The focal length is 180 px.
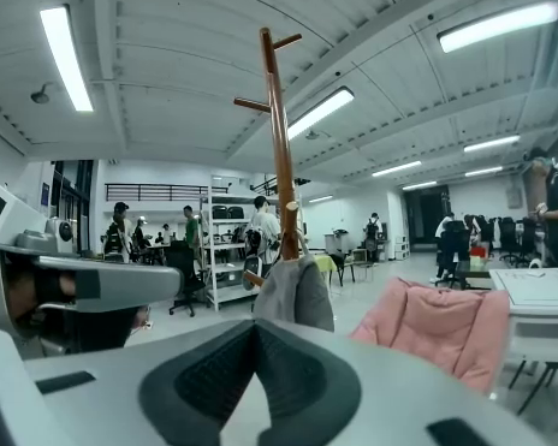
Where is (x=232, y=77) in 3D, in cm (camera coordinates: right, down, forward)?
(-44.8, -155.9, 160.8)

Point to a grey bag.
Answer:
[295,291]

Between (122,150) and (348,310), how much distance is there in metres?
4.252

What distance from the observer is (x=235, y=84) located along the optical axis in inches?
67.93

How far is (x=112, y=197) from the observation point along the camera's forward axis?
3625mm

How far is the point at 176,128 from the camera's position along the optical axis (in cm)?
228.4

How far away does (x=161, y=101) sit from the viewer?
5.553ft

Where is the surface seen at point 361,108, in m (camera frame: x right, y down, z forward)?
(1.203, -1.623, 2.303)

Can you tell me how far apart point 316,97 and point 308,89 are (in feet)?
1.085

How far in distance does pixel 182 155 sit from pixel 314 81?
2.418 metres

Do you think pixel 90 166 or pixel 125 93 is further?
pixel 90 166

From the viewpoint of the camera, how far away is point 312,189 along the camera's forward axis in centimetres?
514.8

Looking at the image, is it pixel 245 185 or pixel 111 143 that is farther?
pixel 245 185

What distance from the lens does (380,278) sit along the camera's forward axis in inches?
142.87

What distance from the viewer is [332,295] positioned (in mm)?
3023

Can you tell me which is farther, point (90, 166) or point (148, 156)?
point (90, 166)

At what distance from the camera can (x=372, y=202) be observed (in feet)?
16.257

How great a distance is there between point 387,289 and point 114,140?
12.475 feet
